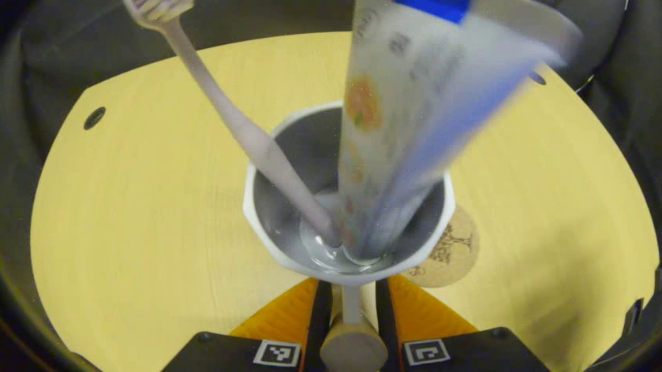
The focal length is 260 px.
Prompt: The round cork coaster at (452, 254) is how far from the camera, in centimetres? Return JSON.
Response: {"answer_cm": 21}

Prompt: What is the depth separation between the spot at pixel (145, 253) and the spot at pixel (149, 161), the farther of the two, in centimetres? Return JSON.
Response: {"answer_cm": 5}

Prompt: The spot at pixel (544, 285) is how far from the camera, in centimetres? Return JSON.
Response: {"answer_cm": 19}

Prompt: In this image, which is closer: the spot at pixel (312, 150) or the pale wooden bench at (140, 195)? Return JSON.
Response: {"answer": "spot at pixel (312, 150)"}

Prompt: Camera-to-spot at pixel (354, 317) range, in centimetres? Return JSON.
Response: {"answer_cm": 9}

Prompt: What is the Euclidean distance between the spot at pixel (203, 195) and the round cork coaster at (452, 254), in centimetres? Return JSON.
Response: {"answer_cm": 26}

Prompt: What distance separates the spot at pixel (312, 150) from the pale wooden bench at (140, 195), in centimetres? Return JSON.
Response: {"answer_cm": 24}

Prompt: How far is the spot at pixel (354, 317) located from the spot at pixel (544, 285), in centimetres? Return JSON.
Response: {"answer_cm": 26}

